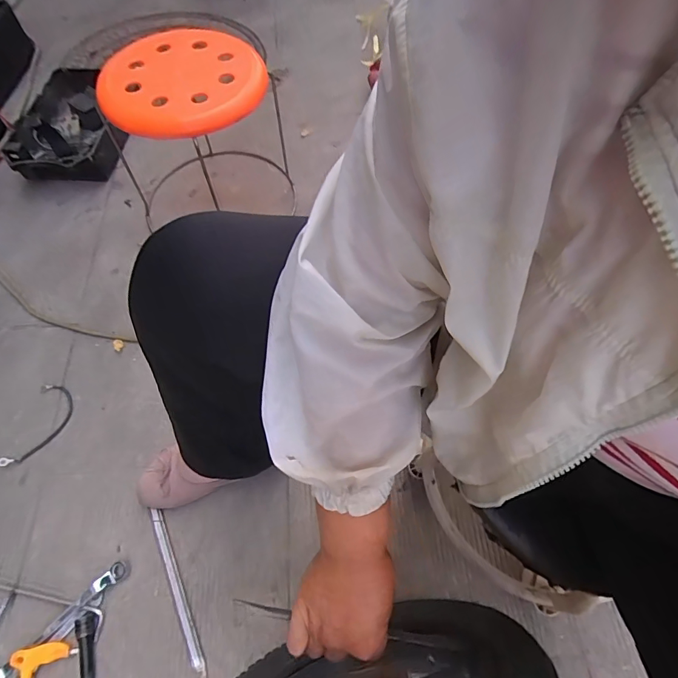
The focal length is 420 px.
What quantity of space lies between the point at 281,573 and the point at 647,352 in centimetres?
60.9

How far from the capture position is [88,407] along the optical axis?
2.452 ft

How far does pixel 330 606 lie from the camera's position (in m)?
0.348

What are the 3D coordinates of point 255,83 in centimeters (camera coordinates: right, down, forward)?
(-14.4, -44.0, 72.7)

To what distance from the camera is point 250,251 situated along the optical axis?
14.17 inches

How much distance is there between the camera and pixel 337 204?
0.254 m

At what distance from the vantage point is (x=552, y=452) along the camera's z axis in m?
0.232

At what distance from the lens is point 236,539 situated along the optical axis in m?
0.635

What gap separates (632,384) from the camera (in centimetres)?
18.5

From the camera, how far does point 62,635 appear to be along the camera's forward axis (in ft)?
1.925

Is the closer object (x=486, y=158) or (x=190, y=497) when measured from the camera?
(x=486, y=158)

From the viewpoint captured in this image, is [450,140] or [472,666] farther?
[472,666]

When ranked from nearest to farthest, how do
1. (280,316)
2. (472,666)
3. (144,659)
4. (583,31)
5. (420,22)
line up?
(583,31) < (420,22) < (280,316) < (472,666) < (144,659)

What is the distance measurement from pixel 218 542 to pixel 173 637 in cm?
13.6

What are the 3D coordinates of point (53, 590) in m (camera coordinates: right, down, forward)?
(-0.419, 0.369, 0.618)

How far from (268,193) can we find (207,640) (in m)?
0.859

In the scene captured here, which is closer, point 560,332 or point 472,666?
point 560,332

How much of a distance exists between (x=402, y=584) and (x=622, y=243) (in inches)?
23.56

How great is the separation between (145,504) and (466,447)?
1.757 feet

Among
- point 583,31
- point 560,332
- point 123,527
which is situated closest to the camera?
point 583,31

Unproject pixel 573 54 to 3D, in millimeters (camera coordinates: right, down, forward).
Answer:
(78, -94, 140)

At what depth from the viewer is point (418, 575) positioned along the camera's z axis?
0.619m

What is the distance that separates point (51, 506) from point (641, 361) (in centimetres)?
81.7
